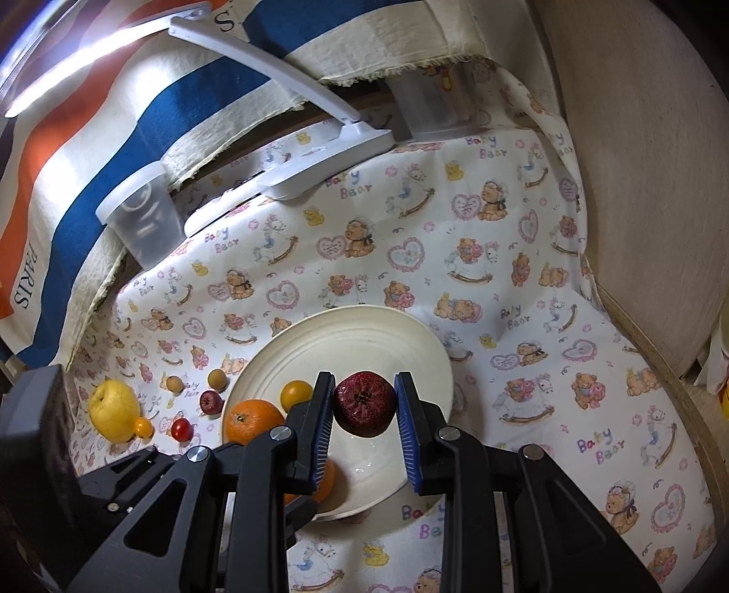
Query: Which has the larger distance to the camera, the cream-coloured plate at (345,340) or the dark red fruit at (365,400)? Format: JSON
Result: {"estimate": "cream-coloured plate"}
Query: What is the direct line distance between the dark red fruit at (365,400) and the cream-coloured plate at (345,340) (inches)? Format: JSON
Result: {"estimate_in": 6.2}
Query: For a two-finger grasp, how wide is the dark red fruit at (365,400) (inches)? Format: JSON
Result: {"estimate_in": 1.0}
